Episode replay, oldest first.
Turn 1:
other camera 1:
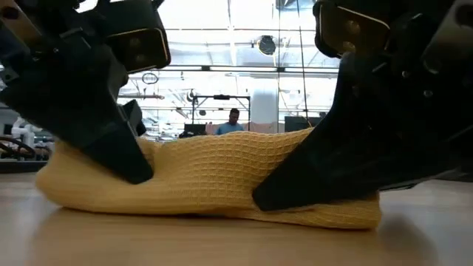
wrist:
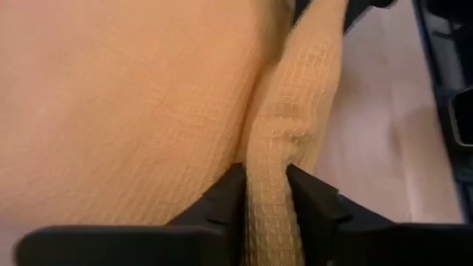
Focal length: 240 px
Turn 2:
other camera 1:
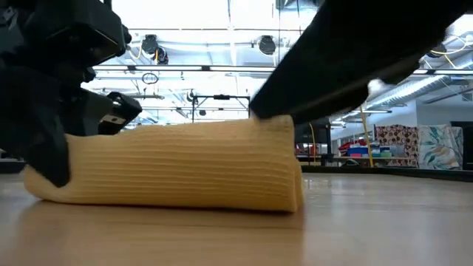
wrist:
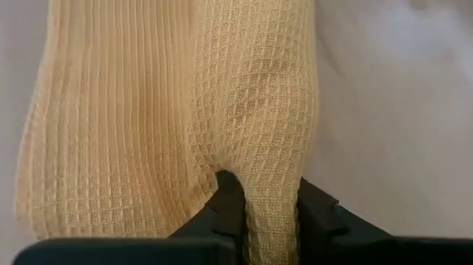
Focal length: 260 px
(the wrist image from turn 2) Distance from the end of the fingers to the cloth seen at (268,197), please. It's 29mm.
